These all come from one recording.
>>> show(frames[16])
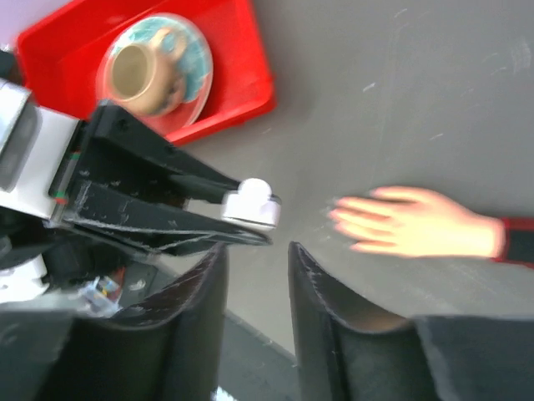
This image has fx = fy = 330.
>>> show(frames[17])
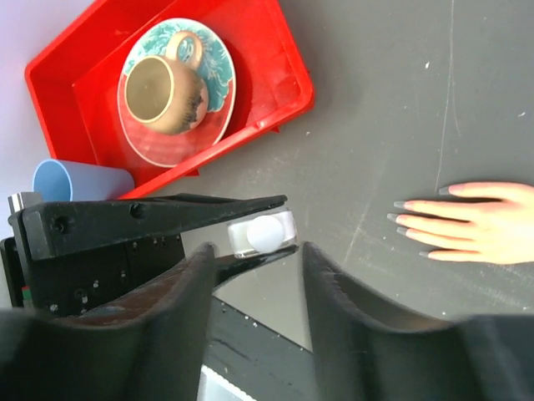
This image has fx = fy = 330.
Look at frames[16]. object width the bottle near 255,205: 1.4 inches
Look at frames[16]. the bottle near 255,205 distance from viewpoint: 8.1 inches
